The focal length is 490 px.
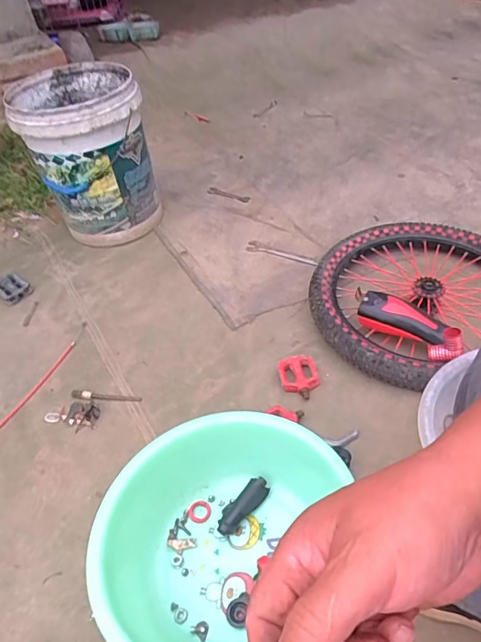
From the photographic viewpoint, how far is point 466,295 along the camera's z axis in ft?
3.251

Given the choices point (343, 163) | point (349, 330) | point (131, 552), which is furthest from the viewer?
point (343, 163)

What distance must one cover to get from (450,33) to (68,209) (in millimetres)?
1850

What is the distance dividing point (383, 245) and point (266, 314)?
344 mm

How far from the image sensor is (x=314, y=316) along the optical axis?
997 millimetres

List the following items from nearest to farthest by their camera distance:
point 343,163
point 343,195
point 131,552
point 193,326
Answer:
point 131,552
point 193,326
point 343,195
point 343,163

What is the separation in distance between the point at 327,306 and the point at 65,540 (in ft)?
2.076

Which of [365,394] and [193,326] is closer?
[365,394]

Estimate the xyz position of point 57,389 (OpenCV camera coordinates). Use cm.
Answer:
(-36.1, 13.6, 99.2)

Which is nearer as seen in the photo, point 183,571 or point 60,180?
point 183,571

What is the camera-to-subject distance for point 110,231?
1318 mm

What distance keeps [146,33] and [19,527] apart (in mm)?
2197

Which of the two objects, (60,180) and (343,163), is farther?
(343,163)

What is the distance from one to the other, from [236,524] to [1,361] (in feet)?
2.090

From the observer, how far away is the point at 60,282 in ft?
4.107

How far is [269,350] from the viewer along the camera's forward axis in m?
1.002

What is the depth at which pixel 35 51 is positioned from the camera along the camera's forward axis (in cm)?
171.7

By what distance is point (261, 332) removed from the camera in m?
1.035

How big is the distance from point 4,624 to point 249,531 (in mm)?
357

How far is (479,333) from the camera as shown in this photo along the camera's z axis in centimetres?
94.9

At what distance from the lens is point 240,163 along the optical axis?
1.624 meters

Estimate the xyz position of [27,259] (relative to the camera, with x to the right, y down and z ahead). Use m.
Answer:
(-0.556, -0.159, 1.332)

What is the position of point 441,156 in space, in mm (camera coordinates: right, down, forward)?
(620, -503, 1475)
